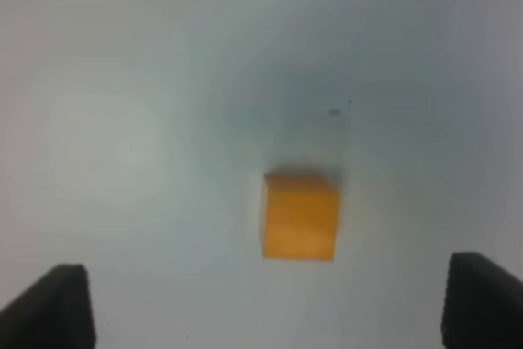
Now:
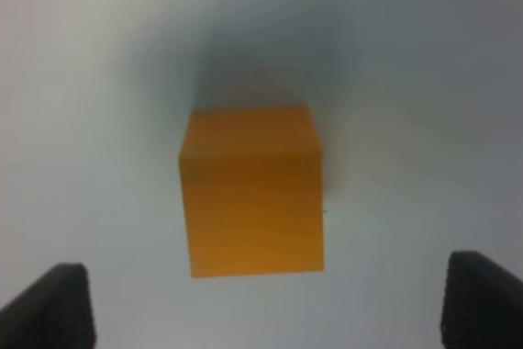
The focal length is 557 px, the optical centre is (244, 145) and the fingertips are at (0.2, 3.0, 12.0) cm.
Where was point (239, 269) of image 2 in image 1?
[288, 254]
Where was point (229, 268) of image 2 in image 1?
[283, 253]
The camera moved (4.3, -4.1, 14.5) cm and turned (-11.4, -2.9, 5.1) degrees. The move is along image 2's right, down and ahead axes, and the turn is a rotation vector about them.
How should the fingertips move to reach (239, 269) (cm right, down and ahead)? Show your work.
In image 1: (288, 254)
Lens distortion: small
With the camera's turn undone = (288, 254) rotated by (11.4, 2.9, -5.1) degrees = (320, 137)
Parallax in y = 137 - 269 = -132 px
Pixels from centre = 137 - 145 = -8 px
Depth = (focal length * move down - pixels from centre * move ahead) / parallax = (557 * (-4.1) - (-8) * 14.5) / (-132) = (-2283.7 - (-116)) / (-132) = -2167.7 / (-132) = 16.4 cm
Right of the camera = (x - centre x) * depth / focal length = (239 - 244) * 16.4 / 557 = -0.1 cm
Down from the camera = (y - centre y) * depth / focal length = (269 - 145) * 16.4 / 557 = 3.7 cm
Offset = (right, down, depth) - fingertips = (-0.1, 3.7, 16.4) - (0.2, 3.0, 12.0) = (-0.3, 0.7, 4.4) cm
Would closing now pinch that exact spot? no
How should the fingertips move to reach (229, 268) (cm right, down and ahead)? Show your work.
In image 1: (283, 253)
Lens distortion: small
With the camera's turn undone = (283, 253) rotated by (11.4, 2.9, -5.1) degrees = (315, 136)
Parallax in y = 136 - 268 = -132 px
Pixels from centre = 136 - 145 = -9 px
Depth = (focal length * move down - pixels from centre * move ahead) / parallax = (557 * (-4.1) - (-9) * 14.5) / (-132) = (-2283.7 - (-130.5)) / (-132) = -2153.2 / (-132) = 16.3 cm
Right of the camera = (x - centre x) * depth / focal length = (229 - 244) * 16.3 / 557 = -0.4 cm
Down from the camera = (y - centre y) * depth / focal length = (268 - 145) * 16.3 / 557 = 3.6 cm
Offset = (right, down, depth) - fingertips = (-0.4, 3.6, 16.3) - (0.2, 3.0, 12.0) = (-0.6, 0.6, 4.3) cm
Would closing now pinch that exact spot? no
